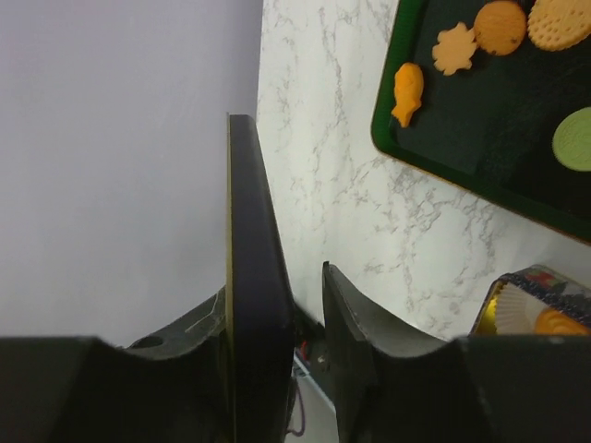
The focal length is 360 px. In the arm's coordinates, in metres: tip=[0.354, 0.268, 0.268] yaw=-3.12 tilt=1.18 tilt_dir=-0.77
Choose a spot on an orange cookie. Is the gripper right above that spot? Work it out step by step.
Orange cookie: at (501, 22)
Spot straight below the gripper: (565, 223)
Offset right in the picture ≈ -0.052 m
Offset up in the picture ≈ 0.156 m
Picture right, in the arm's axes = (cos(yaw), sin(yaw)) = (cos(-3.12), sin(-3.12)) = (-1.000, -0.022)
Picture up, in the arm's axes = (-sin(yaw), cos(yaw)) = (0.022, -1.000)
Move = offset right × picture right + offset up × picture up = -0.052 × (-1.000, -0.022) + 0.156 × (0.022, -1.000) = (0.055, -0.155) m
Target = tip + move = (0.354, 0.268) + (0.055, -0.155) = (0.409, 0.113) m
Distance to move = √(0.055² + (-0.155)²) = 0.164 m
Lined up (within 0.02 m)? 0.164 ≥ 0.02, so no
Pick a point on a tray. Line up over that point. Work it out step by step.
Tray: at (481, 131)
Spot straight below the gripper: (565, 223)
Offset right in the picture ≈ -0.076 m
Offset up in the picture ≈ 0.075 m
Picture right, in the arm's axes = (cos(yaw), sin(yaw)) = (cos(-3.12), sin(-3.12)) = (-1.000, -0.022)
Picture up, in the arm's axes = (-sin(yaw), cos(yaw)) = (0.022, -1.000)
Move = offset right × picture right + offset up × picture up = -0.076 × (-1.000, -0.022) + 0.075 × (0.022, -1.000) = (0.078, -0.073) m
Target = tip + move = (0.354, 0.268) + (0.078, -0.073) = (0.432, 0.195) m
Distance to move = √(0.078² + (-0.073)²) = 0.107 m
Lined up before moving (within 0.02 m)? 0.107 ≥ 0.02, so no
